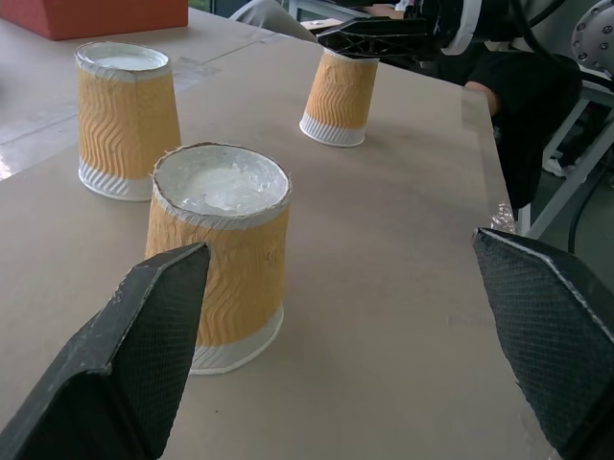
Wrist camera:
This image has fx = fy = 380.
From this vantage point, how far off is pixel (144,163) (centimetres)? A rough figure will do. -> I'd say 24 cm.
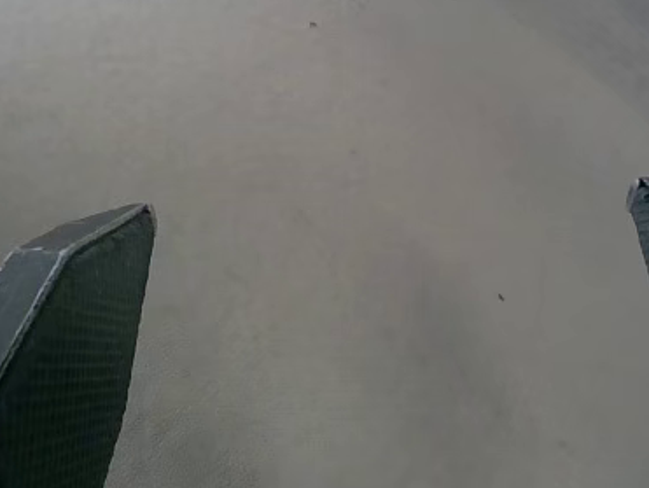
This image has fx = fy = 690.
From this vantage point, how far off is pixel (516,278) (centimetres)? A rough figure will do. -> I'd say 15 cm.
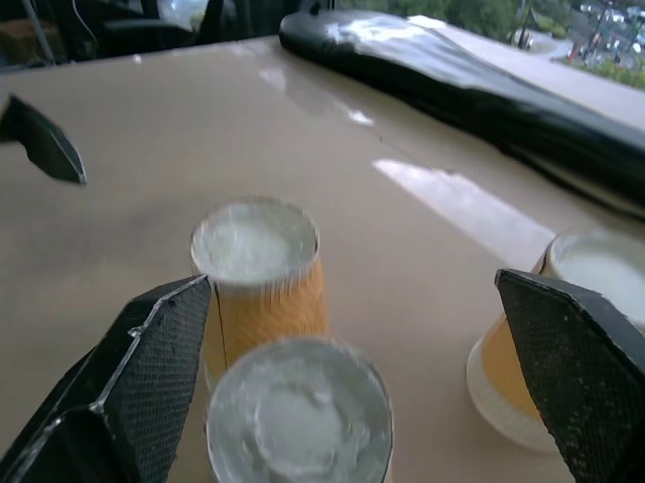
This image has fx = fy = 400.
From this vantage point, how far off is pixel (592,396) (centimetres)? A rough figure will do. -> I'd say 7 cm.
